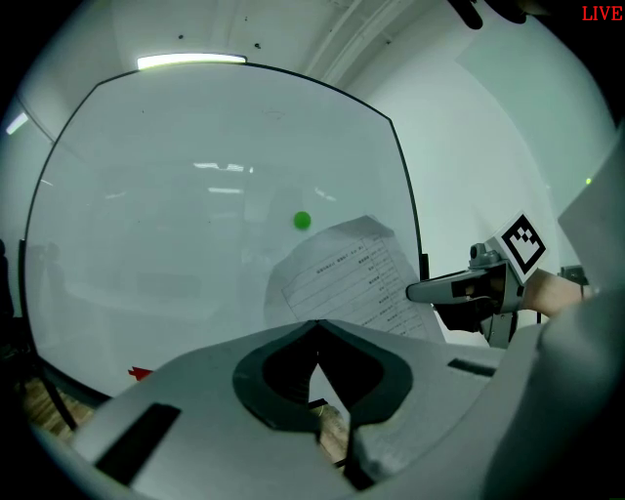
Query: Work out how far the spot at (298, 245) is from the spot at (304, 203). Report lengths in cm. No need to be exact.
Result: 8 cm
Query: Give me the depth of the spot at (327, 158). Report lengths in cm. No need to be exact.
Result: 29 cm
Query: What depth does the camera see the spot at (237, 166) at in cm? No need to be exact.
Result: 21 cm
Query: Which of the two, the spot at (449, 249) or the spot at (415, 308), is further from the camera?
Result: the spot at (449, 249)
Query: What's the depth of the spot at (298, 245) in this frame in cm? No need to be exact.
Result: 24 cm
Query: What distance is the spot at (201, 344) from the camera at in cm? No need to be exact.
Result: 16 cm
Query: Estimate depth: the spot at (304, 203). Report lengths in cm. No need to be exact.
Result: 25 cm
